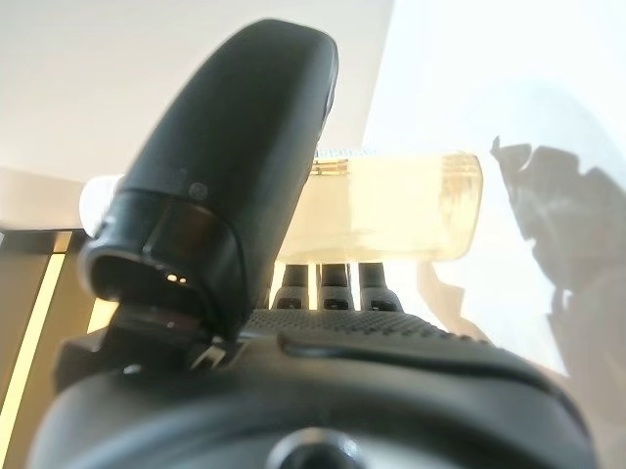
Seen from the camera, pixel 294,17 lies at a depth of 274 mm.
